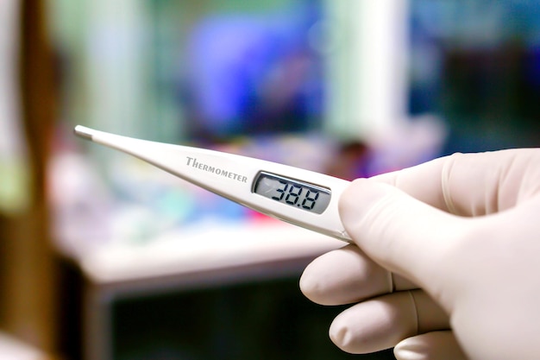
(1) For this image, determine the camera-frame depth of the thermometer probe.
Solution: 29.0 centimeters
